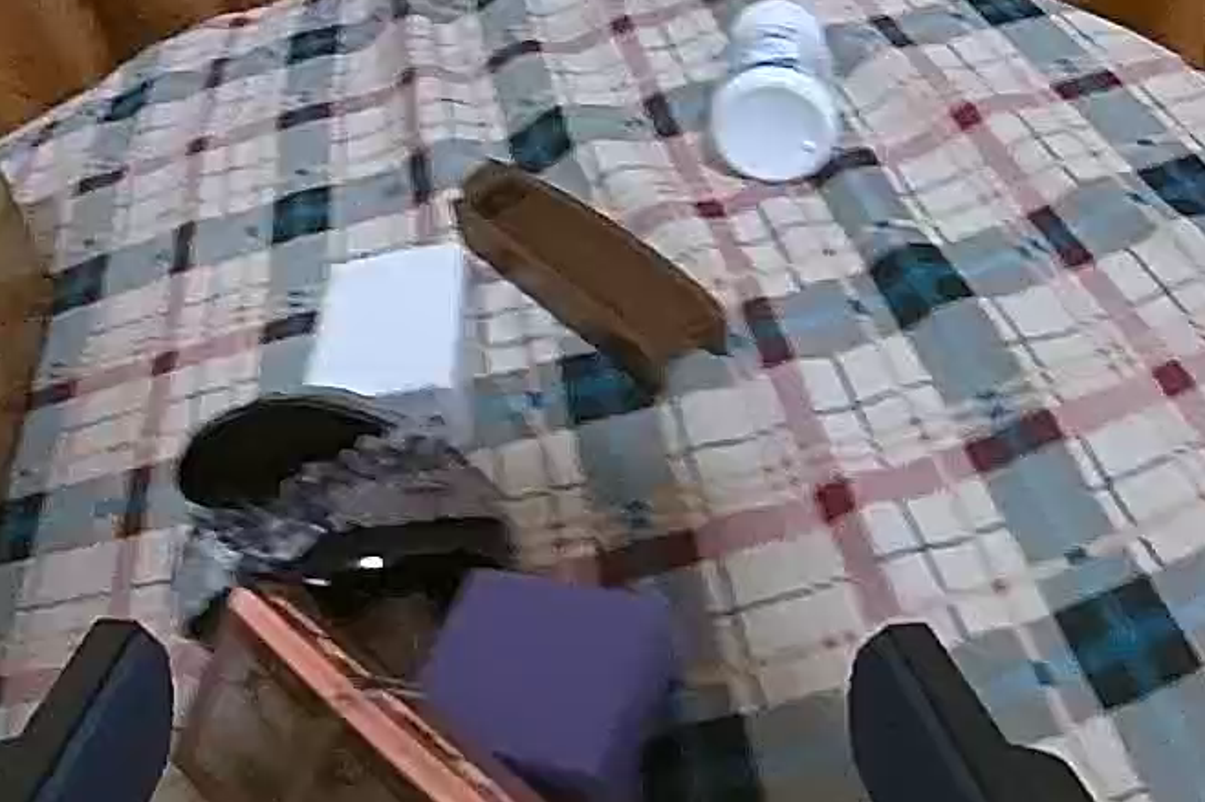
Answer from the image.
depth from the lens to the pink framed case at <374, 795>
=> 17 cm
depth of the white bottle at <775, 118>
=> 29 cm
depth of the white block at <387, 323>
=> 27 cm
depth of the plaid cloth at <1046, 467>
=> 21 cm
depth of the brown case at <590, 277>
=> 27 cm
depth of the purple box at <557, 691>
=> 19 cm
